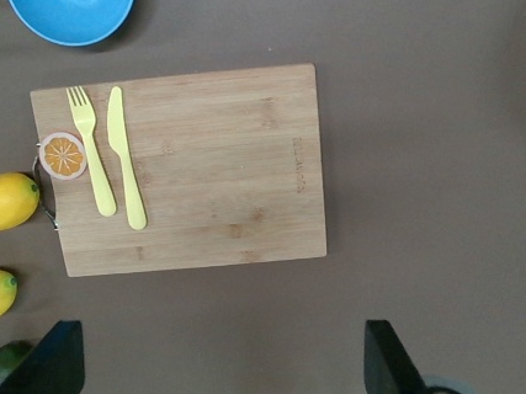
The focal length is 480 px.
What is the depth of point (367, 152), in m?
0.575
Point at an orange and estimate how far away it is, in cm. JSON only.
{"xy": [60, 152], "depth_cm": 56.0}
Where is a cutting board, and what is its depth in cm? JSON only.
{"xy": [224, 142], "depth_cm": 56.0}
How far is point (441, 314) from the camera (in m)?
0.624
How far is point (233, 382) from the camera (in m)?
0.650
